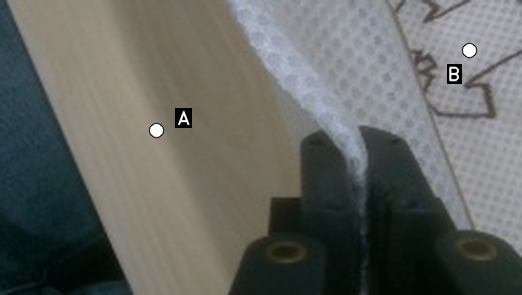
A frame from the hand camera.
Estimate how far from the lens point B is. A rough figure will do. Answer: About 200mm from the camera.
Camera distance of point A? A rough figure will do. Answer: I'd say 208mm.
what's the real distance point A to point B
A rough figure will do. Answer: The distance is about 131mm.
